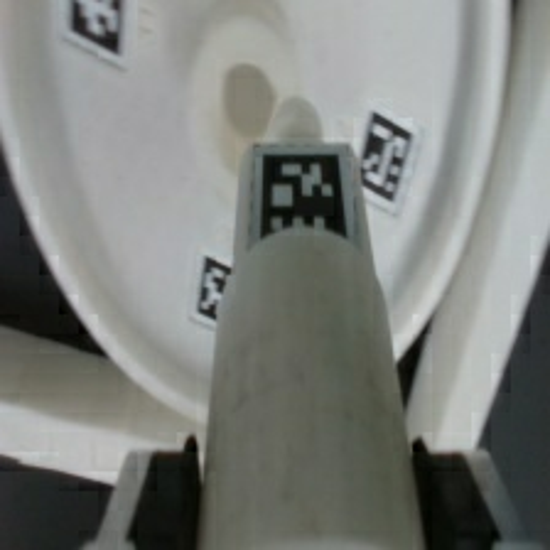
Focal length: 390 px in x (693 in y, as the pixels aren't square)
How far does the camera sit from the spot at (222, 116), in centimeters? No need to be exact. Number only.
15
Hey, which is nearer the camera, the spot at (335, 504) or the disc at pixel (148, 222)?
spot at (335, 504)
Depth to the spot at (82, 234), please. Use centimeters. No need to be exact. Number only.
18
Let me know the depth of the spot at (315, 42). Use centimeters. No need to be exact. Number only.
16
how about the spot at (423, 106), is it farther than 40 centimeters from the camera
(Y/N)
N
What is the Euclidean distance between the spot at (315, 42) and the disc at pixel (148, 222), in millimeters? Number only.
89
